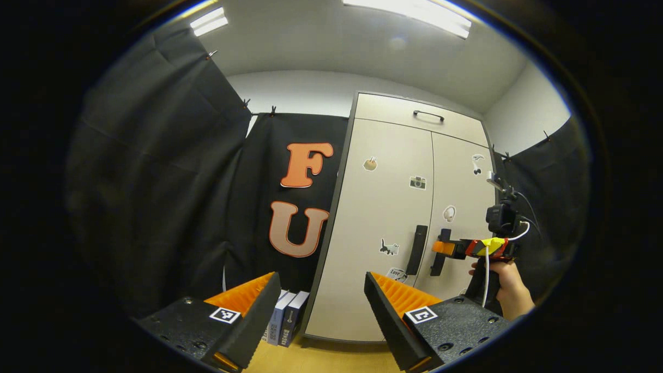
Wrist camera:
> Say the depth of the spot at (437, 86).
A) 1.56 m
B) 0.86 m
A) 1.56 m
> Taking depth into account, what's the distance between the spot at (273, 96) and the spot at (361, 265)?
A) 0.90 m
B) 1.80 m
B) 1.80 m
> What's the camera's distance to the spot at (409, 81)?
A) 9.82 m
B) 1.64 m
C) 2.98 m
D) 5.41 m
B) 1.64 m
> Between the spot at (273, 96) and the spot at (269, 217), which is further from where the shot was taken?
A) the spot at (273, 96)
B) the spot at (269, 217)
A) the spot at (273, 96)
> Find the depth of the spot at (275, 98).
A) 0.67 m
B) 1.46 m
B) 1.46 m
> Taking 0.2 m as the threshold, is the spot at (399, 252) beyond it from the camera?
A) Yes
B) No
A) Yes
